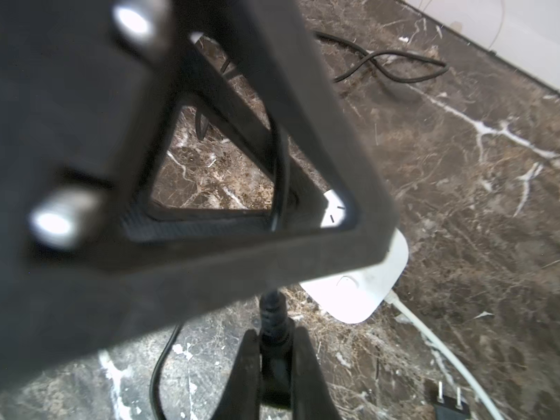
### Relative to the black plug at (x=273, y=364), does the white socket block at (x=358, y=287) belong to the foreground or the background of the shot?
the background

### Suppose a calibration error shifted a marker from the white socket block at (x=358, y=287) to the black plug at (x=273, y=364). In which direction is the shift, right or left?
left

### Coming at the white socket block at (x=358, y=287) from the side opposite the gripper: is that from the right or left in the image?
right

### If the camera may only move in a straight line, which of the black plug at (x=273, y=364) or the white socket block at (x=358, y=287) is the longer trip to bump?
the white socket block

